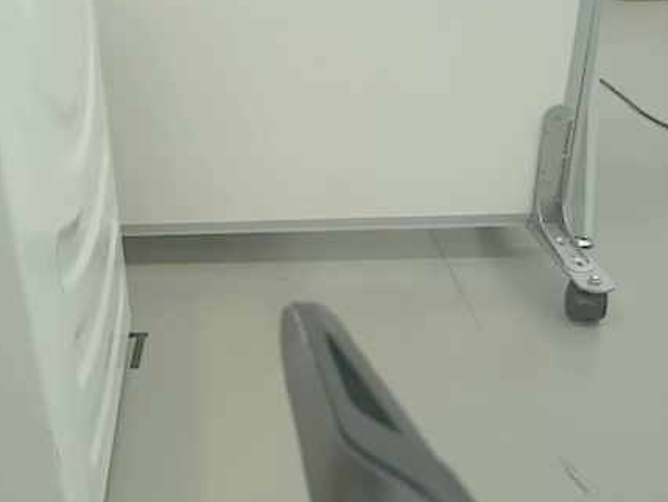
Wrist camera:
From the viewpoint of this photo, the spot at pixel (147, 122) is 100.1 centimetres away.
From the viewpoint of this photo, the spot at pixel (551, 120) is 110.7 centimetres away.
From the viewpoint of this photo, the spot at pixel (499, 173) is 113.1 centimetres away.
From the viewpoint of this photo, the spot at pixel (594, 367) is 97.0 centimetres away.
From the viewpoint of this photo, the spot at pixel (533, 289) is 113.9 centimetres away.
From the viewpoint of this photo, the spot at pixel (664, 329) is 105.2 centimetres away.
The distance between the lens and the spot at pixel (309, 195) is 109.2 centimetres.
